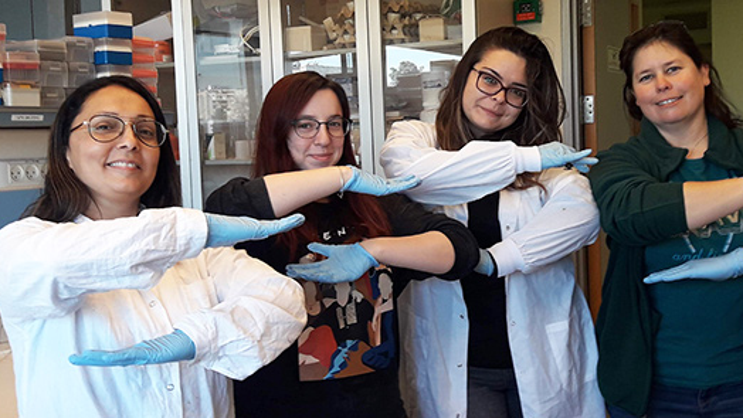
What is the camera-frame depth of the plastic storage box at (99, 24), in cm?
268.4
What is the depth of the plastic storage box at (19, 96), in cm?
237.5
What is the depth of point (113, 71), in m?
2.715
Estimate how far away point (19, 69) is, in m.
2.416
